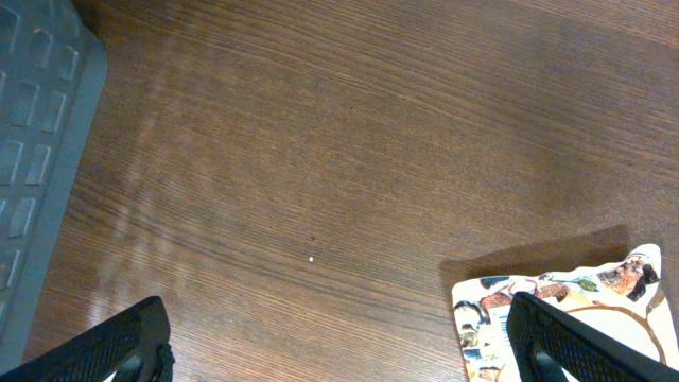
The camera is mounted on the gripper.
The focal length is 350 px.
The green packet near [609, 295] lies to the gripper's right.
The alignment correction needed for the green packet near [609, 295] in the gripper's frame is 21.1 centimeters to the right and 11.8 centimeters down.
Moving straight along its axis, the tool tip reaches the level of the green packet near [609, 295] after 13.3 centimeters.
